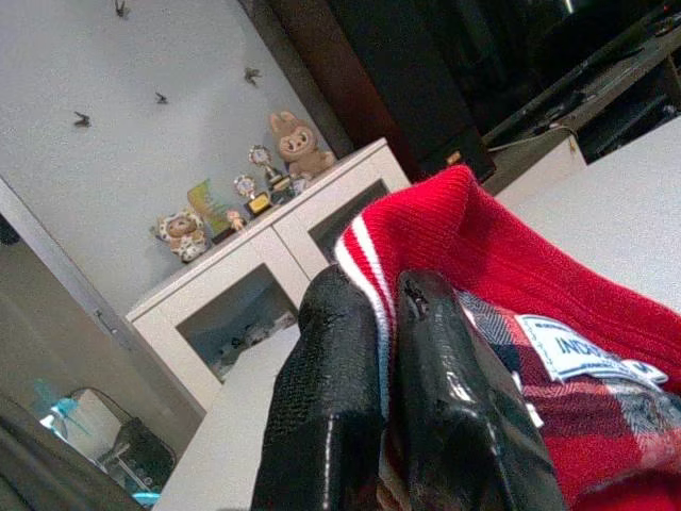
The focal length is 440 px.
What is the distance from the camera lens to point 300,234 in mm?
1082

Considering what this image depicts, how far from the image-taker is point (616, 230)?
50.5cm

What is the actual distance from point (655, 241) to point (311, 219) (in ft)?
2.521

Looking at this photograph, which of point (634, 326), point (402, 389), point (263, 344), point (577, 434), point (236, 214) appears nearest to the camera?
point (402, 389)

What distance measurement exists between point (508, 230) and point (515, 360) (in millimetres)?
36

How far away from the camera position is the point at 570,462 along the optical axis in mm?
92

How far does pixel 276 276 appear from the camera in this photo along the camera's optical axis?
106.3 cm

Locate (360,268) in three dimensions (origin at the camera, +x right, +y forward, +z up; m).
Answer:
(0.003, 0.079, -0.002)

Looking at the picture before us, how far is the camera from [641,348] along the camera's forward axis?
0.412 ft

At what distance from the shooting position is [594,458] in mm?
94

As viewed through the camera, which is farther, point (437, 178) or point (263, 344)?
point (263, 344)

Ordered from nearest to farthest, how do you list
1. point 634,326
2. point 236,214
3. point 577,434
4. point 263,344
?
point 577,434 < point 634,326 < point 263,344 < point 236,214

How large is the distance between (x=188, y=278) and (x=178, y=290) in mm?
35

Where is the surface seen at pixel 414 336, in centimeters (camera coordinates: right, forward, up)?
(1.1, 6.9, -1.3)

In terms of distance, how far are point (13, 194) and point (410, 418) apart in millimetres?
1544

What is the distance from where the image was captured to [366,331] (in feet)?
0.225

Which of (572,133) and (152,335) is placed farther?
(572,133)

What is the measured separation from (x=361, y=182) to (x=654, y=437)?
106.1cm

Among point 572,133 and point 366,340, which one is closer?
point 366,340

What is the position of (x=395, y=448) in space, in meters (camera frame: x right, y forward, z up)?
(0.008, 0.069, -0.031)

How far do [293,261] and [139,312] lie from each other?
369mm

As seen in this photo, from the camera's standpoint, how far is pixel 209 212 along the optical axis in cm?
129.6

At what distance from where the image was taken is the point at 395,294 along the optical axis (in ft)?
0.265
